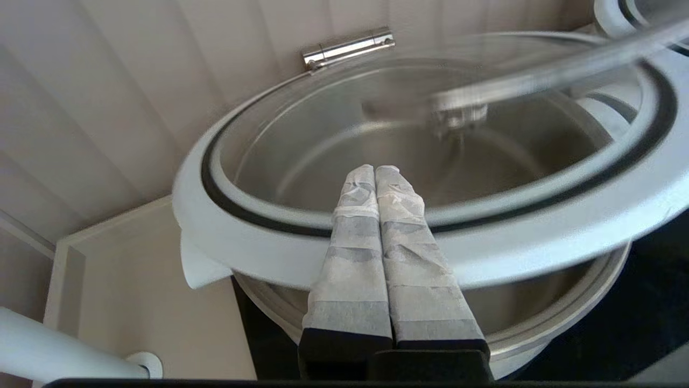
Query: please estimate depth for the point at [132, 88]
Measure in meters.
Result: The point at [132, 88] sits about 0.36 m away.
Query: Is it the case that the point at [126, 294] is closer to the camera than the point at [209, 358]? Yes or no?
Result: No
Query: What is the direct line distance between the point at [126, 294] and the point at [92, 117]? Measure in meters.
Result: Just about 0.19 m.
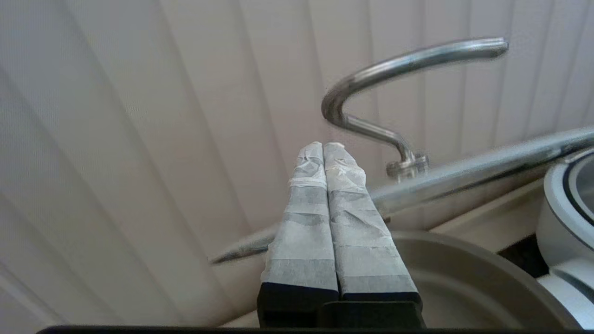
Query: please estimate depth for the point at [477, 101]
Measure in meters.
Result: The point at [477, 101] sits about 0.48 m away.
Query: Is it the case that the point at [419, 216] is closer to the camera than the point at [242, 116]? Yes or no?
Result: No
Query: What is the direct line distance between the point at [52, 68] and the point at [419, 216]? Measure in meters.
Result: Just about 0.55 m.
